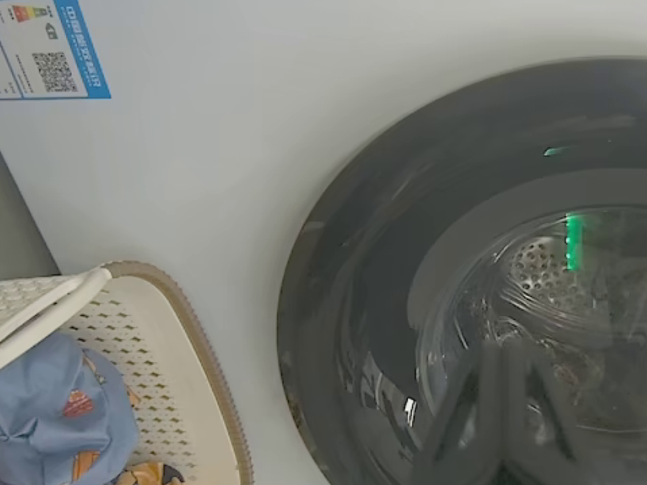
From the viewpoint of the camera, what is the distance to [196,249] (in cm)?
51.7

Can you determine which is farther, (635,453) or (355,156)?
(635,453)

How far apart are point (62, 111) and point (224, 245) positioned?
0.132 metres

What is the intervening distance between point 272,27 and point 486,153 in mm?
143

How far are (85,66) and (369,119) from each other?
0.184 meters

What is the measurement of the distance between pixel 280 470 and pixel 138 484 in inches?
4.55

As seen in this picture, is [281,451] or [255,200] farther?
[281,451]

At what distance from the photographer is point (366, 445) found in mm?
510

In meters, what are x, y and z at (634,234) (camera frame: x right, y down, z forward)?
(0.201, -0.005, 0.408)

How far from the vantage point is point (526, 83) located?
334 mm

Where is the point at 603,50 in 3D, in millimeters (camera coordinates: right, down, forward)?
(145, -103, 332)

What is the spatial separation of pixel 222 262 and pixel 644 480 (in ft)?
1.195

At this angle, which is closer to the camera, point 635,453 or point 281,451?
point 635,453

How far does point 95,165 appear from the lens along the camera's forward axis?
1.677 feet

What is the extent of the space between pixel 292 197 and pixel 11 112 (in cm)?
19.9

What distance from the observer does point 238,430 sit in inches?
23.59

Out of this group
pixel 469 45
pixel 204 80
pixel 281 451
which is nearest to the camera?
pixel 469 45

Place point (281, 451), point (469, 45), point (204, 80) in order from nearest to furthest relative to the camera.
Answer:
point (469, 45) → point (204, 80) → point (281, 451)

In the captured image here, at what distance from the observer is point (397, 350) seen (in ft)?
1.538

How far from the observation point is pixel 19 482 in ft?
1.590

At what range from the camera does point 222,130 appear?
1.487 feet

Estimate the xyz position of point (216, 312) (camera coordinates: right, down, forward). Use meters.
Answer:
(-0.076, 0.053, 0.547)

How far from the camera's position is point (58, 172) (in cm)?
52.7
